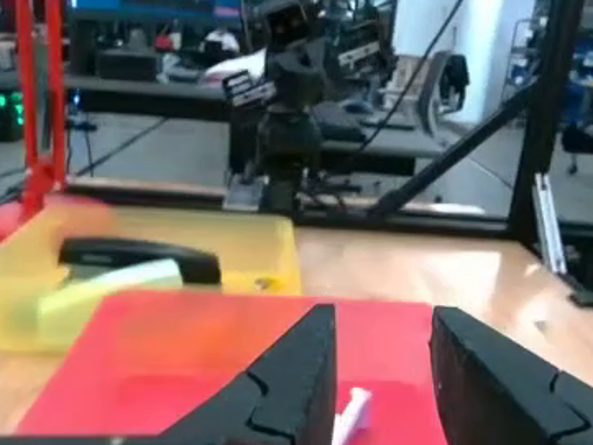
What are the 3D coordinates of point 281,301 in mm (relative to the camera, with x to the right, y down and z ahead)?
(-11, 60, 404)

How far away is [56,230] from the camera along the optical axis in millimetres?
555

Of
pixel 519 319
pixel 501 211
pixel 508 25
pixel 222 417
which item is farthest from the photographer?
pixel 508 25

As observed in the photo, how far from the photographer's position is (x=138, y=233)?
0.580 m

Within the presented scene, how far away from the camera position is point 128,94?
1.074m

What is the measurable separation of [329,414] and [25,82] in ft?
2.042

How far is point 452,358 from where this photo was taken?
0.089m

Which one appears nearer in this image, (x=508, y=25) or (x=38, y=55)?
(x=38, y=55)

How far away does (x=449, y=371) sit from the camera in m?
0.091

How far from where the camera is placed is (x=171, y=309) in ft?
1.319

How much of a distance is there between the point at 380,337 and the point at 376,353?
0.015 metres

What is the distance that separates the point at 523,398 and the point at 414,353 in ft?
1.203

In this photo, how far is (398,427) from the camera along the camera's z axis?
1.216ft

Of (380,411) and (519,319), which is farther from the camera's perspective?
(519,319)

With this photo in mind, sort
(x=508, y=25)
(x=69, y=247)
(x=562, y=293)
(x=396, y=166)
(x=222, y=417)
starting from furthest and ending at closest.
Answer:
(x=508, y=25), (x=396, y=166), (x=562, y=293), (x=69, y=247), (x=222, y=417)

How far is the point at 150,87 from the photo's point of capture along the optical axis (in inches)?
42.36

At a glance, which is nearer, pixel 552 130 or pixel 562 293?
pixel 562 293

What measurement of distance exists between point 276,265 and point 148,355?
20.3 cm

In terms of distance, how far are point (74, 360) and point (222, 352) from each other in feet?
0.397

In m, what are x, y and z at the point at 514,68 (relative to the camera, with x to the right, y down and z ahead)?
(2.303, -1.627, 5.466)

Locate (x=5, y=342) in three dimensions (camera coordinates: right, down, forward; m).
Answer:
(-0.223, 0.093, 0.421)

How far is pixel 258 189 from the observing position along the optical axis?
33.32 inches

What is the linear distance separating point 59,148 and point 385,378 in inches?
18.43
